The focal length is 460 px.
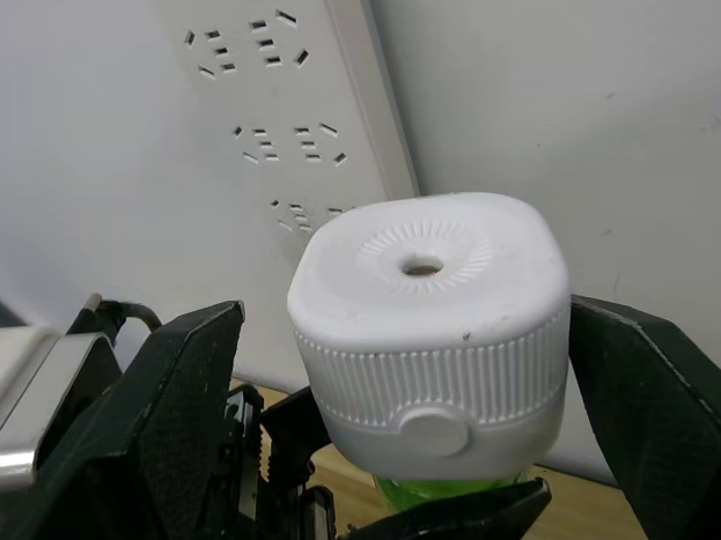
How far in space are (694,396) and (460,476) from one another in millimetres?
42

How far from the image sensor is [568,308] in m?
0.077

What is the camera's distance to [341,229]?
0.337 ft

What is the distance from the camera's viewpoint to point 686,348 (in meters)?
0.069

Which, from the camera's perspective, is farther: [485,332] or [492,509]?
[492,509]

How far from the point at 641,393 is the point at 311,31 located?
6.65 inches

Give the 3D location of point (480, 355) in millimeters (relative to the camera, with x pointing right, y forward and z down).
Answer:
(19, 71, 13)

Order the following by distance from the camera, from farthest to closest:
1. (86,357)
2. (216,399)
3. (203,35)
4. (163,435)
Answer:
(203,35)
(86,357)
(216,399)
(163,435)

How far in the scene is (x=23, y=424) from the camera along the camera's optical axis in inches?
4.04

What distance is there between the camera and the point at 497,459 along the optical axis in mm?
82

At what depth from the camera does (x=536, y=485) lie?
0.103 metres

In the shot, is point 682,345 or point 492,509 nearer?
point 682,345

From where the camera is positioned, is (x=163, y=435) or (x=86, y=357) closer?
(x=163, y=435)

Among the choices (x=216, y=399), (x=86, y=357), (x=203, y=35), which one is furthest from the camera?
(x=203, y=35)

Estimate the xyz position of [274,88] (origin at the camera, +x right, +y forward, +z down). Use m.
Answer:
(-0.038, 0.199, -0.080)

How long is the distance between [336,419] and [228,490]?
63mm

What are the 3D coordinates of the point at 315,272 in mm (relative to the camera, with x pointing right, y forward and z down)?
(-9, 89, 1)

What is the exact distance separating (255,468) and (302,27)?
16.3 cm

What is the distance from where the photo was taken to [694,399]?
60 millimetres

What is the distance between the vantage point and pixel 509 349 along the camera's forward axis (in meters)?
0.071

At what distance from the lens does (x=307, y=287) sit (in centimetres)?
8.5

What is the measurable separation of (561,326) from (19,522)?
3.16 inches
